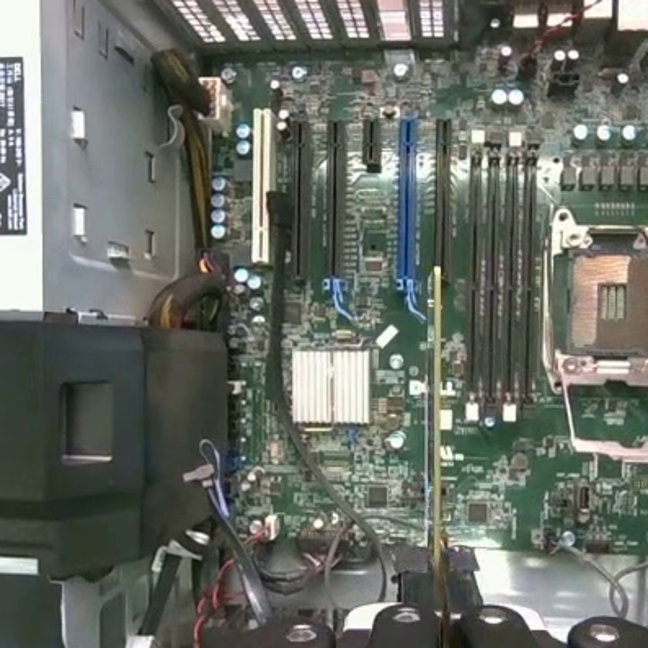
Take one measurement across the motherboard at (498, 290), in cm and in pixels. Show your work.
True size ≈ 28.9 cm
Endpoints: (498, 39), (498, 547)
Apparent size = 547 - 39 = 508 px
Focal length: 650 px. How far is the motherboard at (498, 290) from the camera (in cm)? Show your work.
Distance = focal length × true size / apparent size = 650 × 28.9 / 508 = 37.0 cm
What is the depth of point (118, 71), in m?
0.286
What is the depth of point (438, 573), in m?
0.143
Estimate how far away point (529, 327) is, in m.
0.363
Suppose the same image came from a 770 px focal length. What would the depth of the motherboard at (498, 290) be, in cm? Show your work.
Distance = focal length × true size / apparent size = 770 × 28.9 / 508 = 43.8 cm
